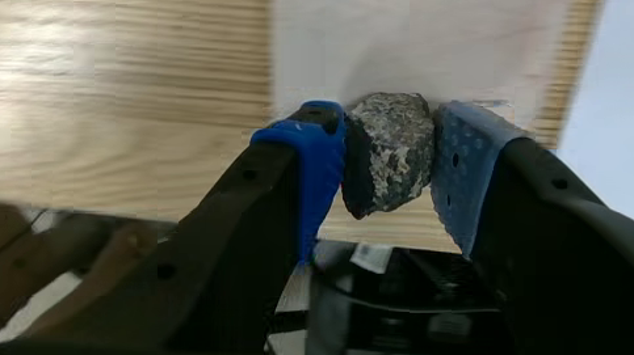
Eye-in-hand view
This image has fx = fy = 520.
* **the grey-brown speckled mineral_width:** 1.0 in.
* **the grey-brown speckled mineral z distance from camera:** 5.7 in.
